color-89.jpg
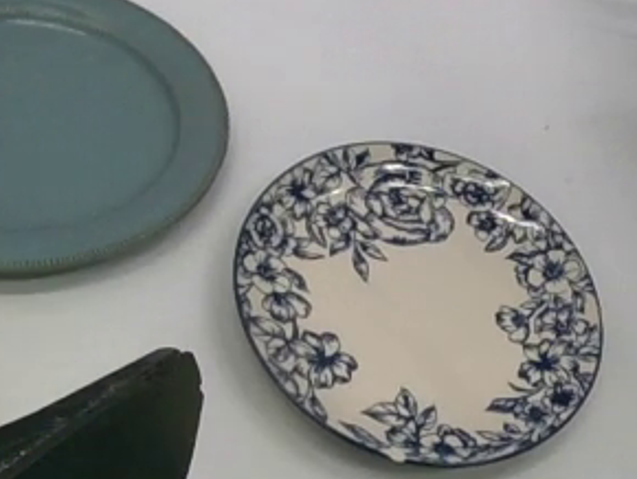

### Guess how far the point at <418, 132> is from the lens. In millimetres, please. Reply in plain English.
In this image, the depth of the point at <418, 132> is roughly 586 mm.

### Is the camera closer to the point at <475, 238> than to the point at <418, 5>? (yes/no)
yes

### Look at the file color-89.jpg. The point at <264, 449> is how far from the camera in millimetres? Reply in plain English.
The camera sees the point at <264, 449> at a depth of 429 mm.

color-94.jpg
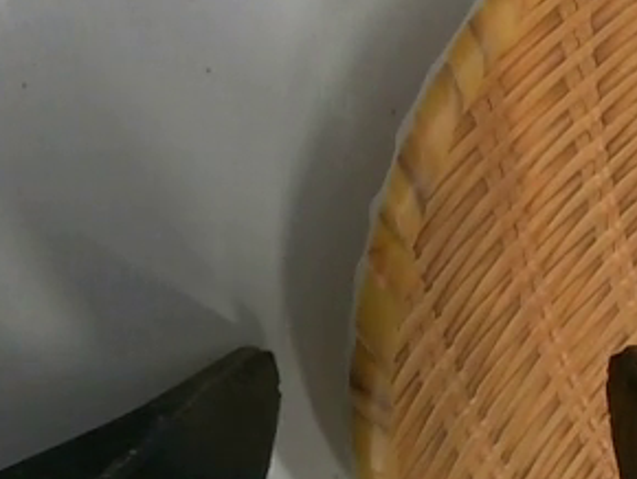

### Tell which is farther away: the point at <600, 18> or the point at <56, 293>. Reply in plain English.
Depth comparison of the point at <600, 18> and the point at <56, 293>: the farther is the point at <600, 18>.

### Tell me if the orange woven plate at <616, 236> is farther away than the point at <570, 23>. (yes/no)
yes

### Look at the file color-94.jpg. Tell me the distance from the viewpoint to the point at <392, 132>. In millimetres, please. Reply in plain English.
Relative to the camera, the point at <392, 132> sits at a depth of 156 mm.

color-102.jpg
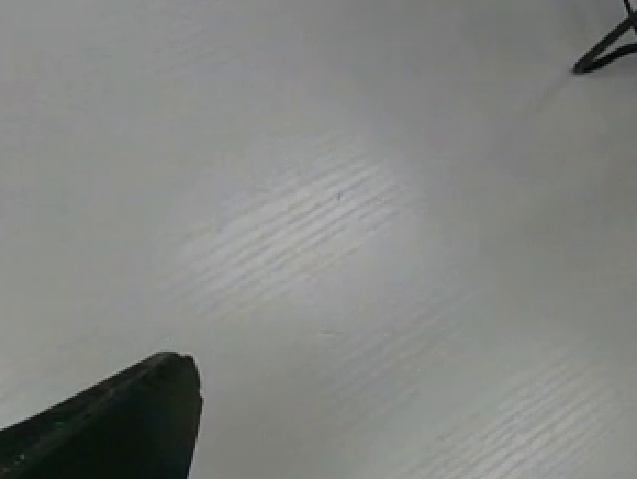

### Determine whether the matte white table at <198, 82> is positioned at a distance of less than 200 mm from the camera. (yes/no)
no

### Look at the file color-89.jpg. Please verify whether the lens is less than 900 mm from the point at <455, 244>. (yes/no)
yes

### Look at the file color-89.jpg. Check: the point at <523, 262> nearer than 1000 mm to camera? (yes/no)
yes

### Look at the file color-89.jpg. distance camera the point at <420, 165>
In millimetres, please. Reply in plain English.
From where the picture was taken, the point at <420, 165> is about 545 mm away.

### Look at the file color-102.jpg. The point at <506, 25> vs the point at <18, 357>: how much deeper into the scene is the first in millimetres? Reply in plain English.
How much farther the point at <506, 25> is than the point at <18, 357> from the camera: 84 mm.

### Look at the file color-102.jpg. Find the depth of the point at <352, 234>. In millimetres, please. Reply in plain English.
The camera is separated from the point at <352, 234> by 353 mm.

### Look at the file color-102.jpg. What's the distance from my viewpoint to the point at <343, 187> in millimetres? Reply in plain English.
From where the picture was taken, the point at <343, 187> is about 356 mm away.

